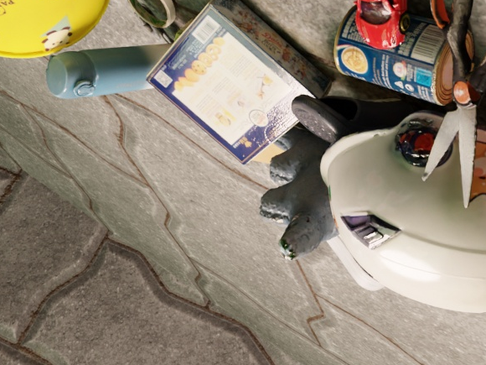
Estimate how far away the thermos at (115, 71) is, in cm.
104.5
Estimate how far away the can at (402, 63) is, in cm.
73.3
